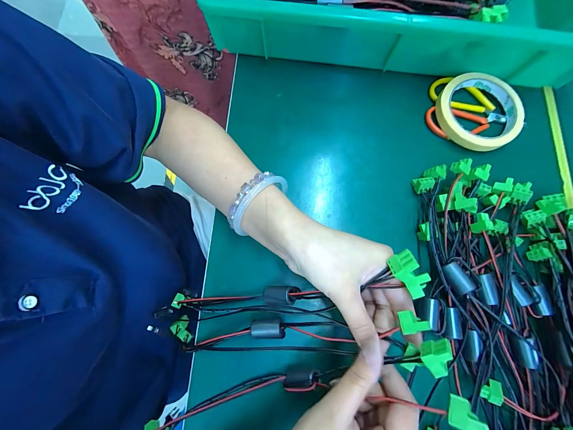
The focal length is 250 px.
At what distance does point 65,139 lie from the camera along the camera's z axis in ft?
0.581

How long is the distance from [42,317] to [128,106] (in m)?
0.173

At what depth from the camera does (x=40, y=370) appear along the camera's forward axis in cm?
18.0

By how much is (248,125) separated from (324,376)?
0.275 m

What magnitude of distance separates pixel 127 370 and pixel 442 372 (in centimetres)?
31.6

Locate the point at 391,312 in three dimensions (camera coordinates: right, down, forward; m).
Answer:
(0.084, 0.078, 0.201)

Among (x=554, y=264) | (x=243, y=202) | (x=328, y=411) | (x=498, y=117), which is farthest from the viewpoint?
(x=498, y=117)

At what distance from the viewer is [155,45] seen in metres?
0.466

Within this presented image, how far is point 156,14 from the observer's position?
406 mm

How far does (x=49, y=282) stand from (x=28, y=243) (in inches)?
1.30

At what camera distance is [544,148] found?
306 millimetres

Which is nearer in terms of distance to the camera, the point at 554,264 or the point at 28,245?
the point at 28,245

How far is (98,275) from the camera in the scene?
220 mm

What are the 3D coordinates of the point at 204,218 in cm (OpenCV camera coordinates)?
(-14.0, 0.7, 43.4)

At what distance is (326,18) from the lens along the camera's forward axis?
0.252 m

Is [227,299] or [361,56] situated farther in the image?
[361,56]

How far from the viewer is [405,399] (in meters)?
0.164

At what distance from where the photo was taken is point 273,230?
0.195m

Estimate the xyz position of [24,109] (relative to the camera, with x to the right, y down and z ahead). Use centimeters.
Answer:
(-15.4, -6.2, 14.8)

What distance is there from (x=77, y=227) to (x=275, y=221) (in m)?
0.159

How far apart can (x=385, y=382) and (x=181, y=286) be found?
0.239 m

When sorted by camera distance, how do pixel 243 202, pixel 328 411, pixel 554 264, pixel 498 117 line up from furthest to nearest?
pixel 498 117
pixel 554 264
pixel 243 202
pixel 328 411

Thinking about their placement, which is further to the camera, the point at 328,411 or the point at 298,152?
the point at 298,152
